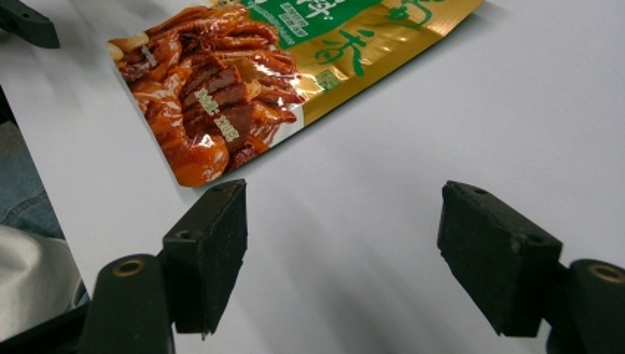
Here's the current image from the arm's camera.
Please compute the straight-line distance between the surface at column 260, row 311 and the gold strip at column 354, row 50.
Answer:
0.161 m
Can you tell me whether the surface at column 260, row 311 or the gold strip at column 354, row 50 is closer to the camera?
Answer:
the surface at column 260, row 311
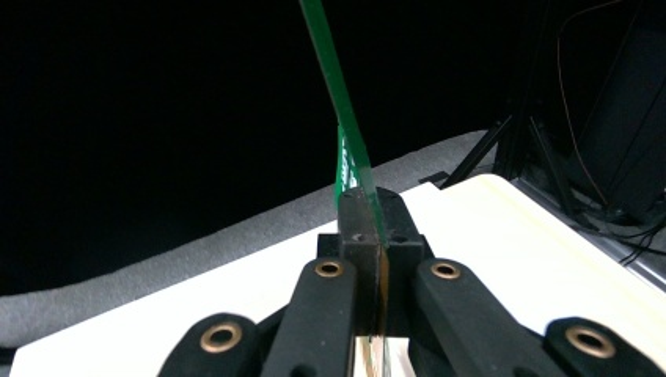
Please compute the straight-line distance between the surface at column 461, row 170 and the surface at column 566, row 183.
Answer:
0.360 m
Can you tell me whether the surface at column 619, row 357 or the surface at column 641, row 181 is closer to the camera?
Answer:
the surface at column 619, row 357
